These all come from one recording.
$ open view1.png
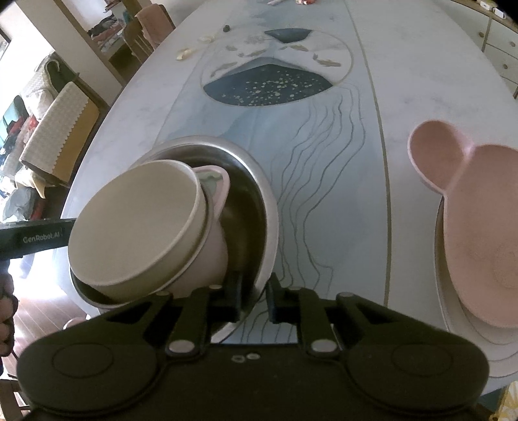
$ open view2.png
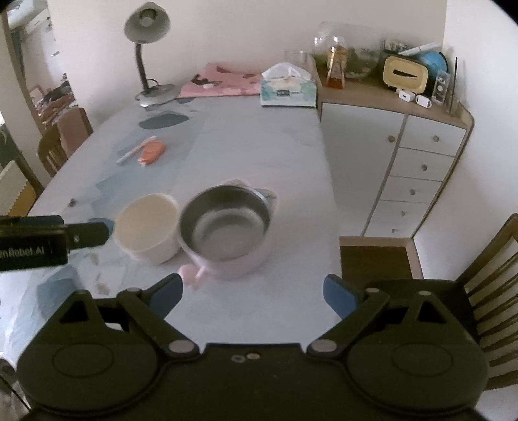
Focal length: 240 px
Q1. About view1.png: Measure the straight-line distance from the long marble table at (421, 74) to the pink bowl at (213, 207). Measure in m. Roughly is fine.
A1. 0.35 metres.

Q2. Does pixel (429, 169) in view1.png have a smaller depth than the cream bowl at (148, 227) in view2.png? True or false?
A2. True.

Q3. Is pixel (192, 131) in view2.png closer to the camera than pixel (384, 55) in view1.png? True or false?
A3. False.

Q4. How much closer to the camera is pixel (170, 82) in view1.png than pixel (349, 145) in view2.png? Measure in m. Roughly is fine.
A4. 0.37 metres.

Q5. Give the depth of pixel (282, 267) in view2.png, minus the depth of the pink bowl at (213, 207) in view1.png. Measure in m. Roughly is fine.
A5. 0.19 metres.

